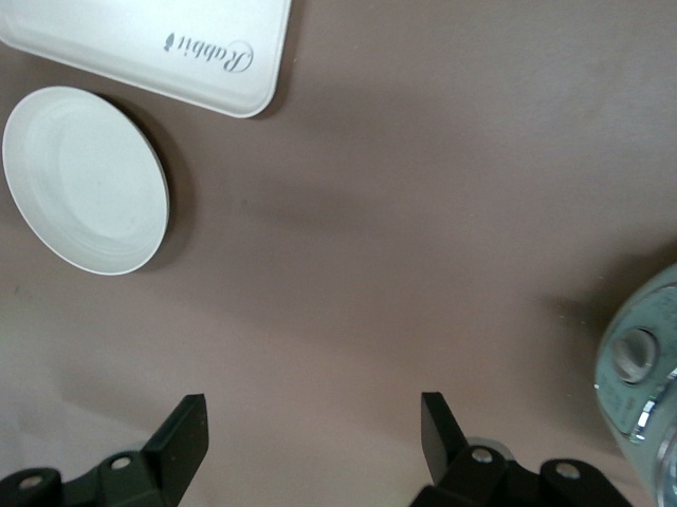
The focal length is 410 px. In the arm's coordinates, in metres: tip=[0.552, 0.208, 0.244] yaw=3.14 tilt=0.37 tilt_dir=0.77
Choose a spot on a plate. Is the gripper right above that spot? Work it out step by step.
Plate: at (84, 180)
Going straight down, the gripper lands at: (396, 226)
Offset right in the image ≈ -0.343 m
Offset up in the image ≈ 0.032 m
Image right, in the arm's axes = (cos(yaw), sin(yaw)) = (cos(3.14), sin(3.14)) = (-1.000, 0.002)
Image up, in the arm's axes = (-sin(yaw), cos(yaw)) = (-0.002, -1.000)
Move = offset right * image right + offset up * image up = -0.343 * (-1.000, 0.002) + 0.032 * (-0.002, -1.000) = (0.343, -0.033) m
New position = tip + move = (0.552, 0.208) + (0.343, -0.033) = (0.895, 0.175) m
Length of the move = sqrt(0.343^2 + (-0.033)^2) = 0.345 m
Lined up (within 0.02 m)? 0.345 >= 0.02, so no
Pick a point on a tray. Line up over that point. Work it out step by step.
Tray: at (147, 42)
Going straight down, the gripper lands at: (396, 226)
Offset right in the image ≈ -0.234 m
Offset up in the image ≈ 0.165 m
Image right, in the arm's axes = (cos(yaw), sin(yaw)) = (cos(3.14), sin(3.14)) = (-1.000, 0.002)
Image up, in the arm's axes = (-sin(yaw), cos(yaw)) = (-0.002, -1.000)
Move = offset right * image right + offset up * image up = -0.234 * (-1.000, 0.002) + 0.165 * (-0.002, -1.000) = (0.234, -0.165) m
New position = tip + move = (0.552, 0.208) + (0.234, -0.165) = (0.786, 0.043) m
Length of the move = sqrt(0.234^2 + (-0.165)^2) = 0.286 m
Lined up before moving (within 0.02 m)? 0.286 >= 0.02, so no
